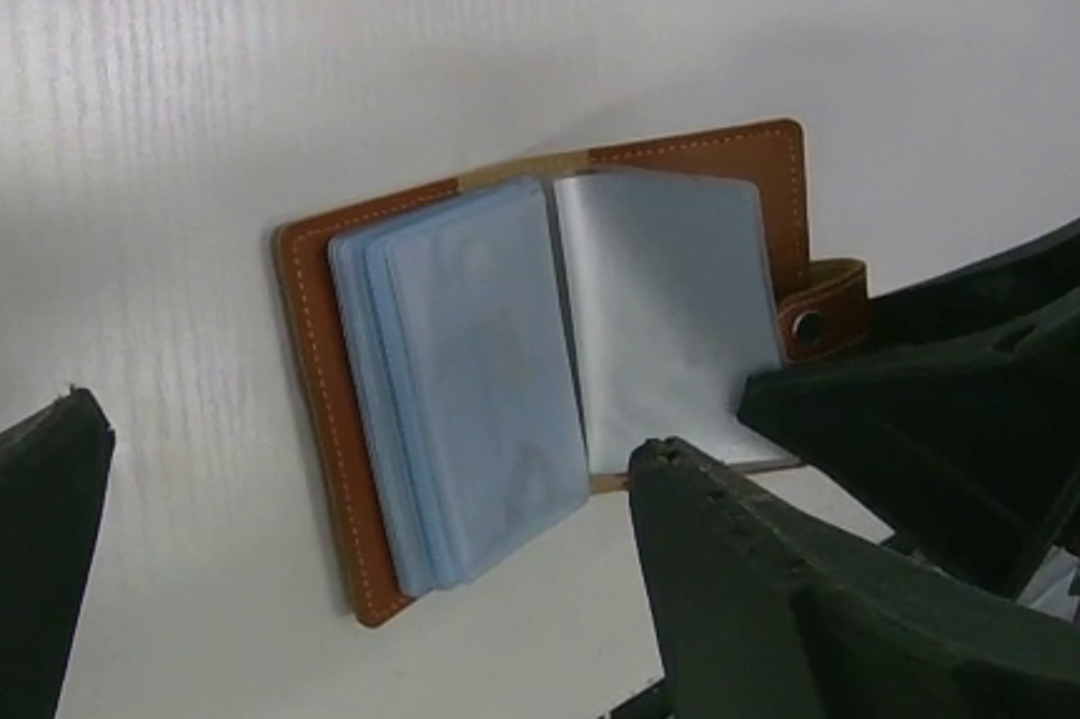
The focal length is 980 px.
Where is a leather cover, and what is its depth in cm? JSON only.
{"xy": [825, 319], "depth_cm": 26.6}
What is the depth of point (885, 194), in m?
0.40
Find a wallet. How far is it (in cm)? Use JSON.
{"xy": [507, 324], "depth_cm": 25.6}
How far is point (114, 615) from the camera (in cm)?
21.0
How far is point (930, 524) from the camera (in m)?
0.24
